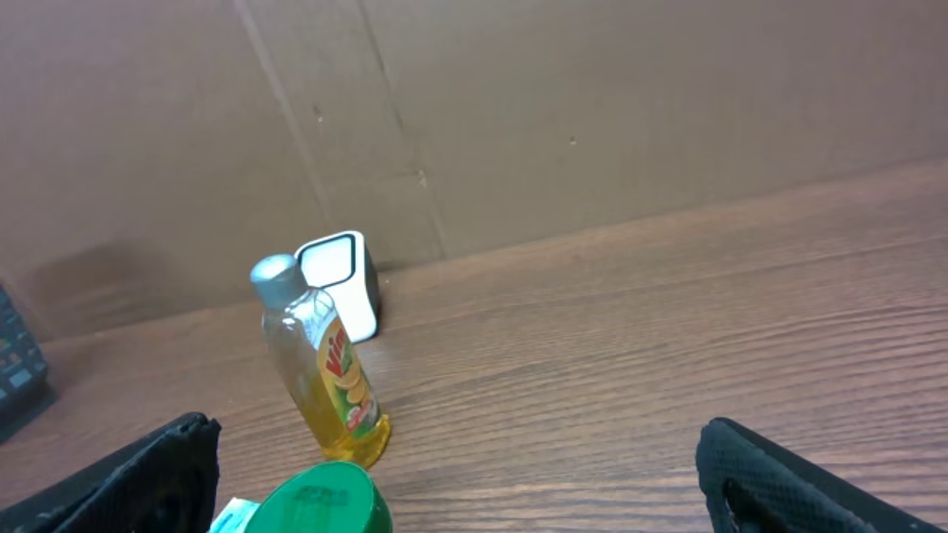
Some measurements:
1. Suppose the bottle at (x=311, y=348) was the goal and the gripper had been traveling to the right as the camera sees it. Has it overshot or stopped short?
overshot
2. Does dragging the green-lidded jar leftward take it away from the middle of the image?
yes
3. If the picture were mirrored top-to-bottom, would the bottle at (x=311, y=348) then sit nearer the bottom edge than the green-lidded jar?
yes
4. Would the green-lidded jar be on the left or right hand side of a person looking over the camera's shoulder?
left
5. Would an arrow drawn from the gripper pointing toward the bottle at (x=311, y=348) aim to the right or left?
left
